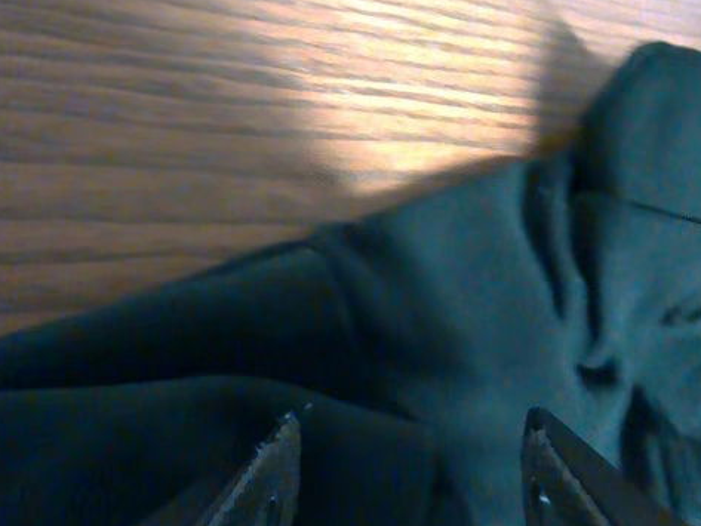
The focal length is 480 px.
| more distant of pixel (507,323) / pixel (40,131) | Pixel (507,323). |
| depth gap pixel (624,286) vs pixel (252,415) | 3.8 cm. |
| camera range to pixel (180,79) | 12.7 cm. |
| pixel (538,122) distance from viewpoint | 17.9 cm. |
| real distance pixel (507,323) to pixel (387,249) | 4.1 cm. |
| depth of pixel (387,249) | 13.3 cm. |
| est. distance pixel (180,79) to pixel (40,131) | 3.3 cm. |
